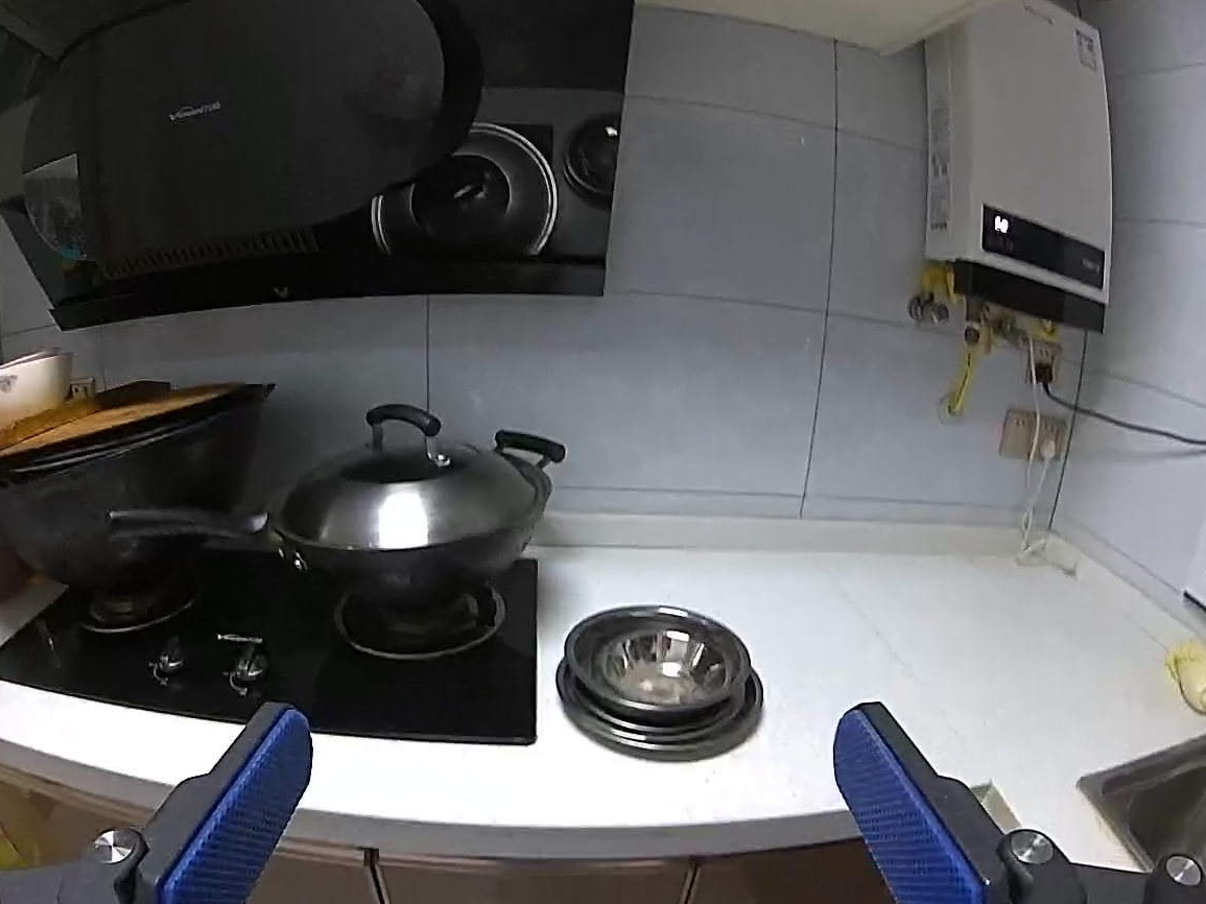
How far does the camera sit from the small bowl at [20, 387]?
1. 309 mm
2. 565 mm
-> 2.
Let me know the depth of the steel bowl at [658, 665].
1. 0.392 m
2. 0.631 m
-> 2.
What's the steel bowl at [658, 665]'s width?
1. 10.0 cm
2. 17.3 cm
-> 2.
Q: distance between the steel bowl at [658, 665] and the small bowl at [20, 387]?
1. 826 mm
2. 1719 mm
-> 1.
